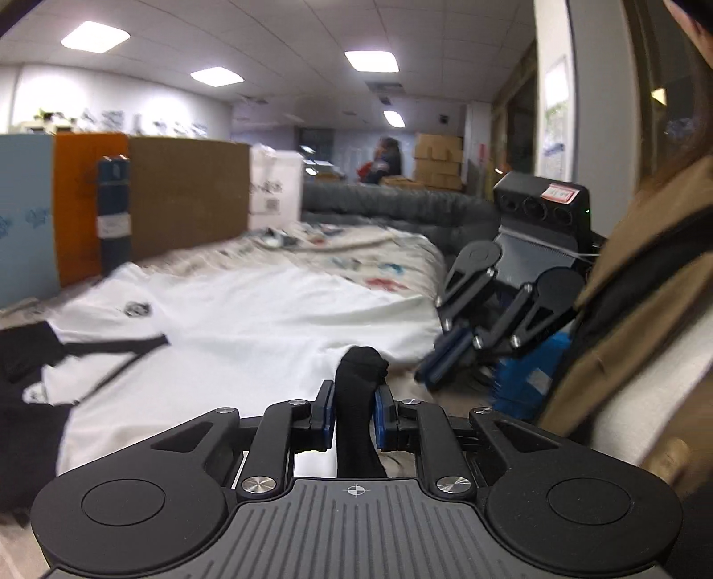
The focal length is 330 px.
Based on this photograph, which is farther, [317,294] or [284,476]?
[317,294]

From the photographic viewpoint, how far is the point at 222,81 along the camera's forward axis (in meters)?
3.83

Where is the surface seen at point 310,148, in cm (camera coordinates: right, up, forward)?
(-82.7, 274.3, 529.4)

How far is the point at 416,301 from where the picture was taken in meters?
0.42

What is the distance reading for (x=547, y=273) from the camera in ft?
0.78

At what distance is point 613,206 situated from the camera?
843mm

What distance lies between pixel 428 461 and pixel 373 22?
3.49 meters

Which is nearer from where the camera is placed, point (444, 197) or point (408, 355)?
point (408, 355)

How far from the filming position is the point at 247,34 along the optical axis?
2.48m

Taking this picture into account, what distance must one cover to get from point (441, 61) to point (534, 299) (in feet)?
13.22

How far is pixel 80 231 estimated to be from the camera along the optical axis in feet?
1.47

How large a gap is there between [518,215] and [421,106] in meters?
5.60

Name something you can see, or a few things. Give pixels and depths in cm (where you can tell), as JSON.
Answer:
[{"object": "dark bottle", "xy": [114, 214], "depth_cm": 45.6}, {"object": "white T-shirt", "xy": [250, 312], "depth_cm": 35.3}, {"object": "black sleeve cuff", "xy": [359, 374]}]

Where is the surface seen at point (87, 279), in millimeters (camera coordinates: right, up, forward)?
(-506, 51, 469)

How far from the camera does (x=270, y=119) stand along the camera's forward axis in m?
5.11

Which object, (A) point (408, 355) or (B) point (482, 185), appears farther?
(B) point (482, 185)

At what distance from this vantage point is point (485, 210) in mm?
1800

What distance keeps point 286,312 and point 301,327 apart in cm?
4.5
